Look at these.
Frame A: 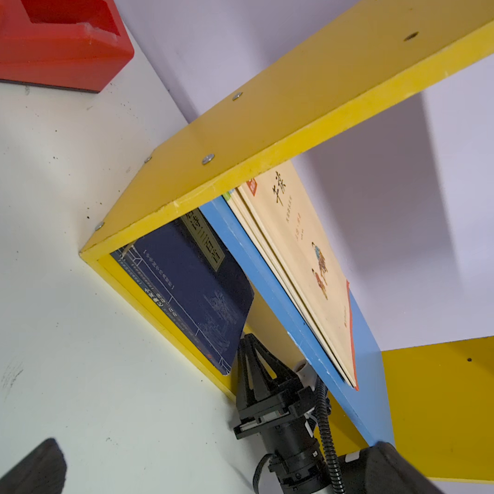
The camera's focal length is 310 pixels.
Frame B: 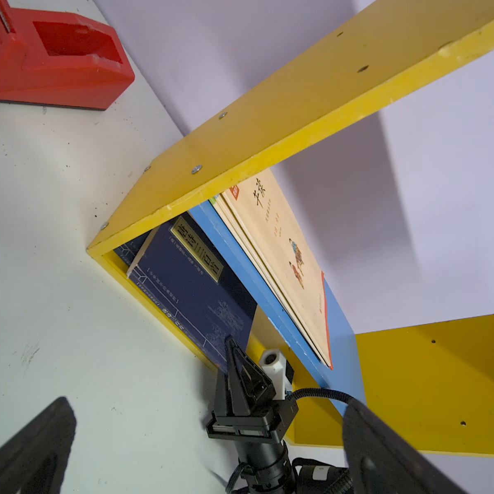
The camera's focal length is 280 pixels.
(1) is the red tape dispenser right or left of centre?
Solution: left
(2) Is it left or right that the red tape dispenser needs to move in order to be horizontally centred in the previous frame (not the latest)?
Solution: right
